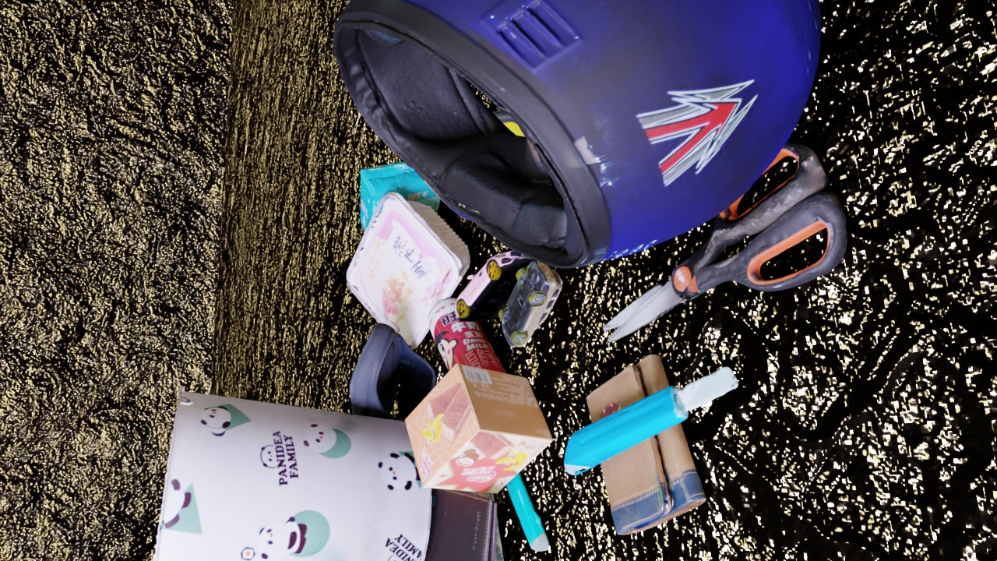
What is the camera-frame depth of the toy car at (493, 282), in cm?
73.7
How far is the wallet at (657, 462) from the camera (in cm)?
54.5
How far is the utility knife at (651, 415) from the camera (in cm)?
50.6
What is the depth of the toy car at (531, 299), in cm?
69.3
